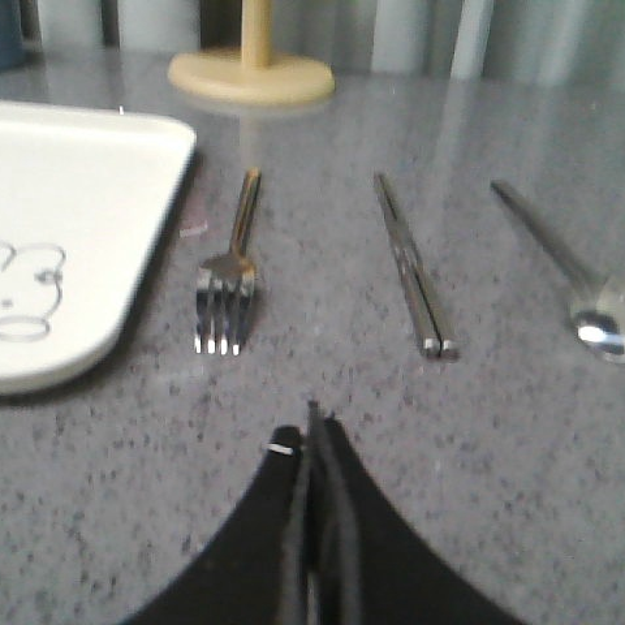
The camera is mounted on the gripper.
the thin shiny metal utensil near (435,337) offset from gripper (L/R) = Right 5 centimetres
the silver fork near (227,279) vs the tray near (26,208) nearest fingers = The silver fork
the spoon near (611,319) lateral side relative to the gripper = Right
forward gap from the fingertips along the approach axis to the thin shiny metal utensil near (435,337) = 14 centimetres
